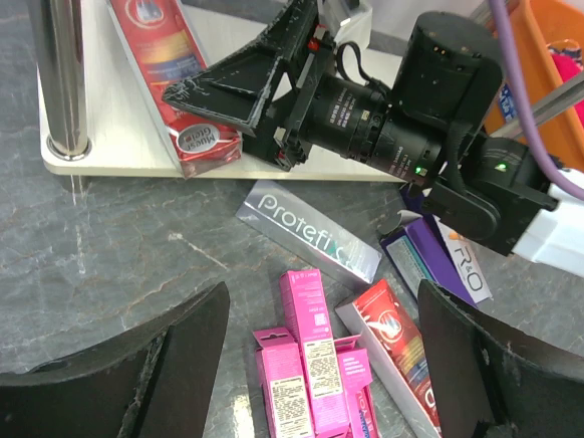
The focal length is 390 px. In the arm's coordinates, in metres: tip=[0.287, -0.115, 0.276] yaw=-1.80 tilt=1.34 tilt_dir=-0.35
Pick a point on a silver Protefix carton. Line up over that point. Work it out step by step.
Silver Protefix carton: pixel (306, 233)
Spot straight below the gripper: (192, 369)
Offset right in the picture: about 0.094 m
Offset up in the picture: about 0.143 m
Picture right, in the arm's axes = (cos(yaw), sin(yaw)) = (cos(-1.80), sin(-1.80)) = (-0.227, -0.974)
Picture up, in the arm's axes = (-sin(yaw), cos(yaw)) = (0.974, -0.227)
Move = offset right * picture right + offset up * picture up = 0.094 * (-0.227, -0.974) + 0.143 * (0.974, -0.227) = (0.118, -0.124) m
Goal = tip + move = (0.287, -0.115) + (0.118, -0.124) = (0.405, -0.239) m
Length of the move = sqrt(0.118^2 + (-0.124)^2) = 0.171 m
Lined up to begin with (within 0.02 m)? 0.171 >= 0.02, so no
